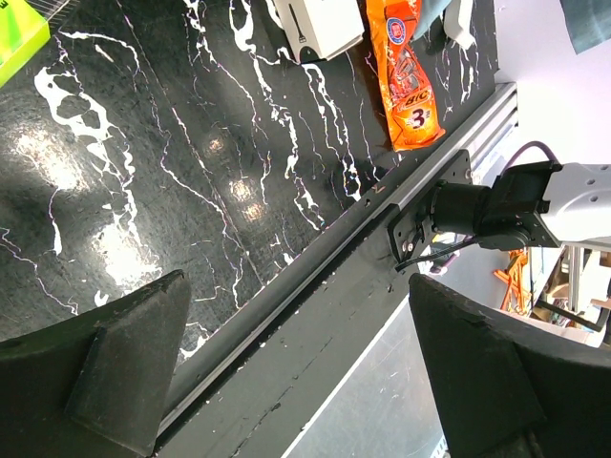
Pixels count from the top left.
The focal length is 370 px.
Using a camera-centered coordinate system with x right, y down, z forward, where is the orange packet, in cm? 10.1, -14.6, 37.5
